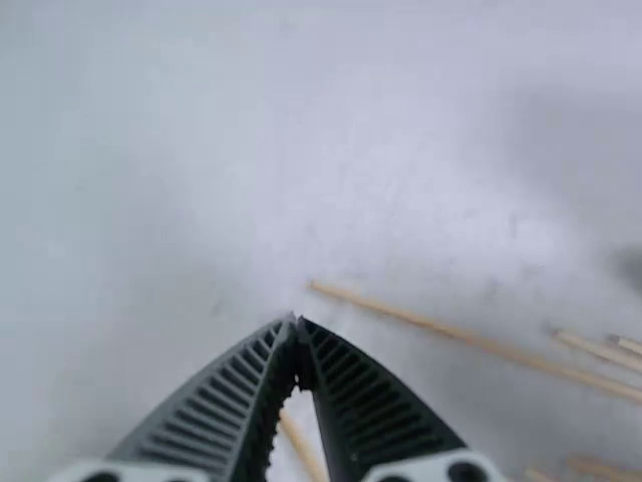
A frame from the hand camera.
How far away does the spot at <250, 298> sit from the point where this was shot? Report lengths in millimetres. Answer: 226 millimetres.
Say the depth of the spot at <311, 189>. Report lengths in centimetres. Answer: 25.2 centimetres.
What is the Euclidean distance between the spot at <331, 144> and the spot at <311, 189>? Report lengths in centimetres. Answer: 3.3 centimetres.
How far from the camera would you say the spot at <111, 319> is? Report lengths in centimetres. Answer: 22.6 centimetres.
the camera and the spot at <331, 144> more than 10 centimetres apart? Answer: Yes.
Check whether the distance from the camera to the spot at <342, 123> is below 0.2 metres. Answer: No.
